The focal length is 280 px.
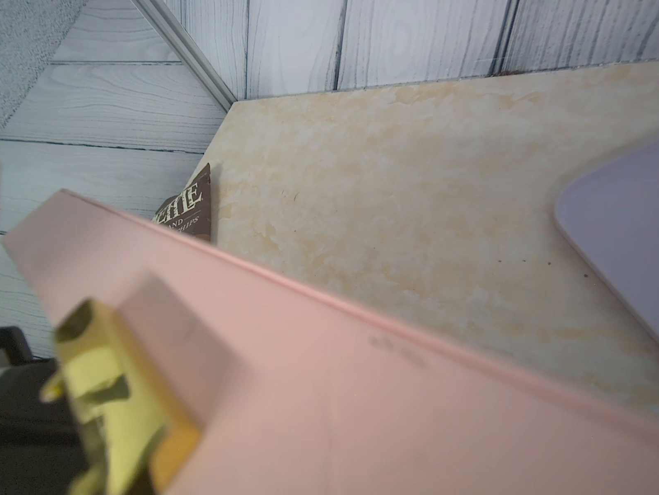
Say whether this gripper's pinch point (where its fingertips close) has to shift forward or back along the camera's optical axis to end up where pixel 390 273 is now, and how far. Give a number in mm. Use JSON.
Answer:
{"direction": "forward", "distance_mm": 190}

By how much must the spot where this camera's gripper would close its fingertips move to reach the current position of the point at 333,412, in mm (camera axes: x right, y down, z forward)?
(7, -26, -39)

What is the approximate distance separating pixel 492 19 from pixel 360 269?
26.4 centimetres

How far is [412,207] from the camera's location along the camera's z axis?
11.88 inches

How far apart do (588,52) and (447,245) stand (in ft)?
0.700

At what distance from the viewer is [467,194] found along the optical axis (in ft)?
0.930

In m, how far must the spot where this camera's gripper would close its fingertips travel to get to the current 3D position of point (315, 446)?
0.046

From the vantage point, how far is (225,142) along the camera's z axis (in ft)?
1.722

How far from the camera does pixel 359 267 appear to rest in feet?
0.976

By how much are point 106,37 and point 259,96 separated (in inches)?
9.40

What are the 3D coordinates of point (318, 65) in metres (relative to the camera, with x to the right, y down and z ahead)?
(-0.019, -0.248, 0.421)

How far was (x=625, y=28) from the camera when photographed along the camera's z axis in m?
0.265

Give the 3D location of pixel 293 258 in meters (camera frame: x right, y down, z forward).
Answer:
(-0.046, 0.013, 0.340)

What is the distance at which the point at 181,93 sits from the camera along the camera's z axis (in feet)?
1.679

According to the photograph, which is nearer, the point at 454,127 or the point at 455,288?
the point at 455,288

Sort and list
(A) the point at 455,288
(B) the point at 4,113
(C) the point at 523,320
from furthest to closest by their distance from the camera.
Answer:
(B) the point at 4,113, (A) the point at 455,288, (C) the point at 523,320

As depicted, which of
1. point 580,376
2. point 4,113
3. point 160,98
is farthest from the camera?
point 160,98

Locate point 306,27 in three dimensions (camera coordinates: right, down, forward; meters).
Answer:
(-0.033, -0.273, 0.385)

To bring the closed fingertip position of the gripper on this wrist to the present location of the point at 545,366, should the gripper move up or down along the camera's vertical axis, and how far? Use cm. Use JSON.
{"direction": "down", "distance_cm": 2.4}

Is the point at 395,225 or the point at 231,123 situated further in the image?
the point at 231,123

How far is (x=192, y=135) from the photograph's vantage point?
1.781 ft

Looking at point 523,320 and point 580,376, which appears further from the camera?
point 523,320

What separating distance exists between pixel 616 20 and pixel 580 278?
21.2cm

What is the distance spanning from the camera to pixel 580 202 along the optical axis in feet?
0.778

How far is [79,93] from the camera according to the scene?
0.403 m

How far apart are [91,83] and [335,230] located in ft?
1.435

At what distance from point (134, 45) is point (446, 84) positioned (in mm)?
483
